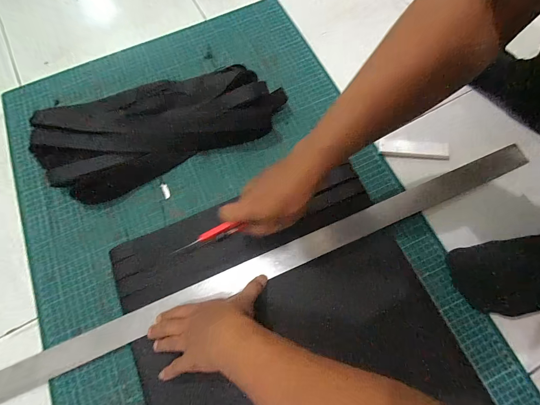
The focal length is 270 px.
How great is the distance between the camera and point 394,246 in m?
0.424

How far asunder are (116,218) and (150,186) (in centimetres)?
7.4

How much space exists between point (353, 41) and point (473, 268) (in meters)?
0.509

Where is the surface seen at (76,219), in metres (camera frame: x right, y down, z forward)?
(-0.322, 0.029, 0.455)

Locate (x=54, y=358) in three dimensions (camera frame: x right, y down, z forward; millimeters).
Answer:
(-302, 219, 385)

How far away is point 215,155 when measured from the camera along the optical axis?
48.3cm

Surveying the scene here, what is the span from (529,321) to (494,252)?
0.340 ft

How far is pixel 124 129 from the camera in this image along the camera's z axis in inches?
18.41

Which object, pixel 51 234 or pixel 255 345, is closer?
pixel 255 345

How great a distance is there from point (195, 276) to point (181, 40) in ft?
1.552

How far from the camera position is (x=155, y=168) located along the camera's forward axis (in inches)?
18.79

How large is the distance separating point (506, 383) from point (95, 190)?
2.198 feet

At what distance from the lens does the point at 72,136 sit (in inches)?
18.08

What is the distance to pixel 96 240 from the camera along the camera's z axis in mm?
442

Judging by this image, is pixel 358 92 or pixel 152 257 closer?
pixel 358 92

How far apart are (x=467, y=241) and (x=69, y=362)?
60.7cm

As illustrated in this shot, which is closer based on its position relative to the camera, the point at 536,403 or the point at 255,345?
the point at 255,345

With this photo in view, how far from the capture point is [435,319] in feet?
1.287

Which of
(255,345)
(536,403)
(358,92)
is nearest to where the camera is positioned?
(255,345)

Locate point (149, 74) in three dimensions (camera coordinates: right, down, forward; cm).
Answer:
(-23.7, -25.3, 54.1)

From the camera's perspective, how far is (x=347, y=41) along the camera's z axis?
23.70 inches

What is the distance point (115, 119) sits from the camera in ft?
1.549

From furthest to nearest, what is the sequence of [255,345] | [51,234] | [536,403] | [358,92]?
[51,234]
[536,403]
[358,92]
[255,345]
